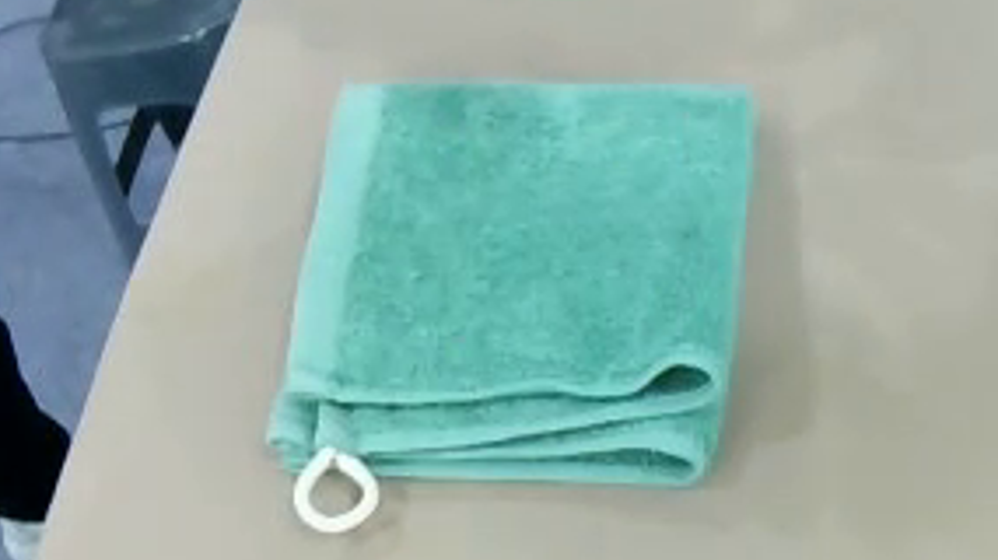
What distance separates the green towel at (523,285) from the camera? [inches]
Close to 19.4 inches.

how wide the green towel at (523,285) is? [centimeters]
That'd be about 17.1 centimeters.

